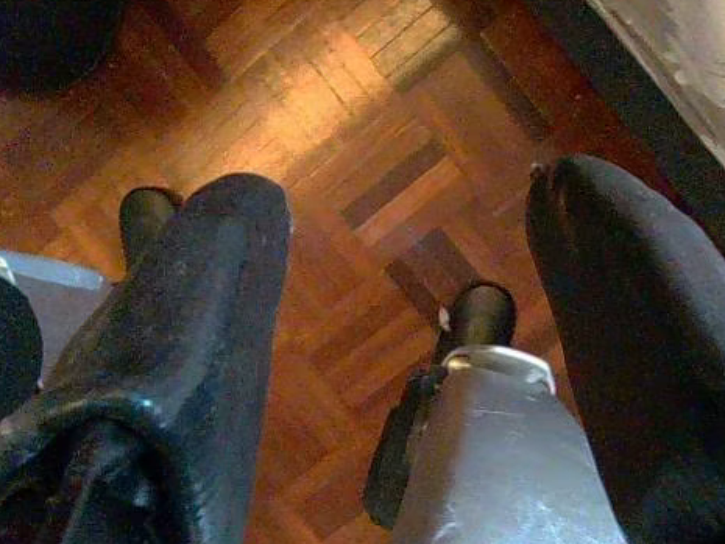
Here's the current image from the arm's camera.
how about the surface at (307, 423), is it farther than 30 centimetres from the camera
yes
In this picture, how far from the camera is the surface at (103, 189) (centimetres)? A rough figure will do. Spell it out.
sixty-eight centimetres
Tell me the distance from the viewpoint to the surface at (563, 340). (in centimetres) A rough figure will do. Spell it out.
nine centimetres
Order the surface at (334, 172) and the surface at (548, 251) by distance to the camera: which is closest?
the surface at (548, 251)
How much is the distance from the surface at (325, 131) to the surface at (103, 189) (centimetres)? A rough figure will do. Spell it out.
twenty-five centimetres
What's the distance to the surface at (571, 150) from the camera position (centimetres)? A rough figure will do. Spell it out.
sixty-two centimetres
Say how far the surface at (334, 172) is from the surface at (548, 251). (in centimetres) A rough figure will do. Spell it out.
fifty-eight centimetres
